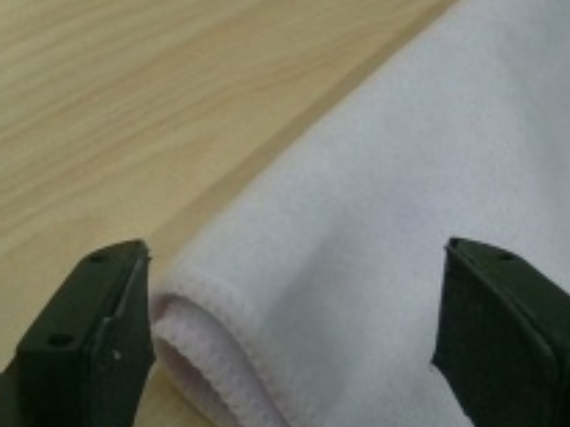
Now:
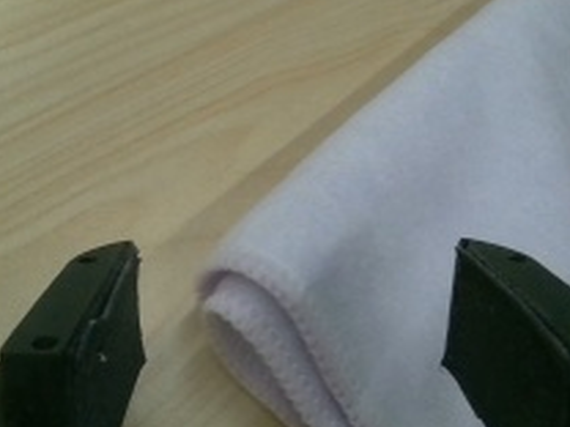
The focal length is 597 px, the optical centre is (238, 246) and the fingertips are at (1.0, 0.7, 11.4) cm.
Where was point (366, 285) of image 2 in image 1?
[319, 303]
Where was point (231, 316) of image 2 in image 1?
[177, 341]
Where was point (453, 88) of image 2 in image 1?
[416, 93]
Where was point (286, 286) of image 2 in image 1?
[231, 309]
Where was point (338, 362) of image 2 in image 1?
[289, 385]
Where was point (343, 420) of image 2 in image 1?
out of view
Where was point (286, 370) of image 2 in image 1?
[236, 395]
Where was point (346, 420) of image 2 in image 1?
out of view
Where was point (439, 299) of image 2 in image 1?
[401, 313]
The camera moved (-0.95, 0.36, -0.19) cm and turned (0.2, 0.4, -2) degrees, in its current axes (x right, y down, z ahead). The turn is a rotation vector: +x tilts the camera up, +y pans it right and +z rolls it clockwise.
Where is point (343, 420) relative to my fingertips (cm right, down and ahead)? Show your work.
Match in image 1: out of view, so can't triangulate
Estimated depth ≈ 10.8 cm
Right of the camera = (x − centre x) × depth / focal length = (343 − 238) × 10.8 / 597 = 1.9 cm
Down from the camera = (y − centre y) × depth / focal length = (420 − 246) × 10.8 / 597 = 3.1 cm
From the fingertips = (right, down, depth) − fingertips = (1.9, 3.1, 10.8) − (1.0, 0.7, 11.4) = (0.9, 2.4, -0.6) cm
Is that point where the fingertips would close? no
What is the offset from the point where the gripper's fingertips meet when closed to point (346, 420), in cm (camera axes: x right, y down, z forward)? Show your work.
Match in image 1: out of view, so can't triangulate
Estimated depth ≈ 10.8 cm
Right of the camera = (x − centre x) × depth / focal length = (346 − 238) × 10.8 / 597 = 2.0 cm
Down from the camera = (y − centre y) × depth / focal length = (420 − 246) × 10.8 / 597 = 3.1 cm
From the fingertips = (right, down, depth) − fingertips = (2.0, 3.1, 10.8) − (1.0, 0.7, 11.4) = (1.0, 2.4, -0.6) cm
Is that point where the fingertips would close? no
